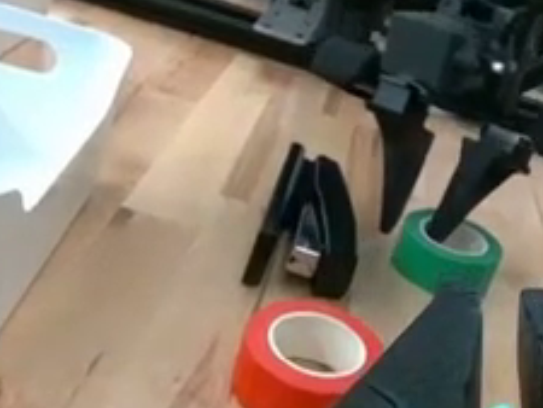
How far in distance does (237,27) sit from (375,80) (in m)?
0.26

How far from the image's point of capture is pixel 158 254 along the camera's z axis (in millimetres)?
405

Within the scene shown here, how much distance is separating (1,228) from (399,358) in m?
0.24

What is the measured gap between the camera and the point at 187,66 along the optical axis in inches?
24.89

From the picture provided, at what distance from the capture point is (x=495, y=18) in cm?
41.6

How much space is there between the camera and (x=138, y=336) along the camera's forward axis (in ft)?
1.15

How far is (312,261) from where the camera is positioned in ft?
1.32

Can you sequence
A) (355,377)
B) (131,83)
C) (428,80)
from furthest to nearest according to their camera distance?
(131,83), (428,80), (355,377)

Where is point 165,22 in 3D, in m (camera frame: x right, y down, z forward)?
(-0.088, -0.158, 0.707)

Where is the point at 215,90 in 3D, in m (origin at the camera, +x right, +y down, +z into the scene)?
(-0.039, -0.085, 0.604)

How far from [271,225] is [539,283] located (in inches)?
6.83

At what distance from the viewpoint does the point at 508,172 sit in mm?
426

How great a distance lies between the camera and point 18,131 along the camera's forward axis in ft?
1.47

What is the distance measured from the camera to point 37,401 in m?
0.31

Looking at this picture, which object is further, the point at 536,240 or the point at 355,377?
the point at 536,240

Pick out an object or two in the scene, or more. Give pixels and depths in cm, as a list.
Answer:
- roll (450, 254): 42.5 cm

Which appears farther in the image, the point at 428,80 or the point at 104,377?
the point at 428,80

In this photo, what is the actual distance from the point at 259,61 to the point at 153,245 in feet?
1.01
